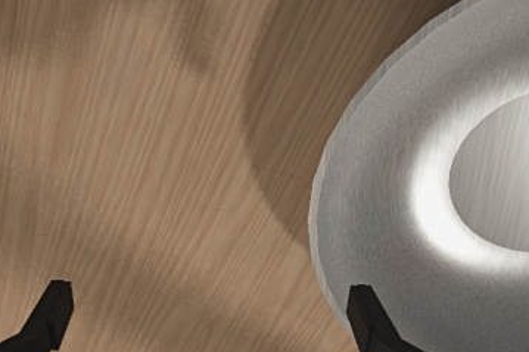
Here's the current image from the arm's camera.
For a straight-on approach to point (232, 78), what lateral and vertical repositioning does the gripper need first? Use a full sentence.
The offset is 0.009 m to the right and 0.038 m up.

How far is the bowl at (469, 189) in front of your fingers, counting only the direction they point? Tell me briefly.
About 0.079 m, forward only.

Figure out the distance from the fingertips to point (491, 251). Tell me briefly.
About 0.150 m straight-line.

Along the approach direction, how far must the gripper still advance to reach point (232, 78)? Tell me briefly.
0.103 m in the pointing direction.

If you want to line up with the bowl at (469, 189), is it a left or a right move? Tell me briefly.
Right, judging by the image.

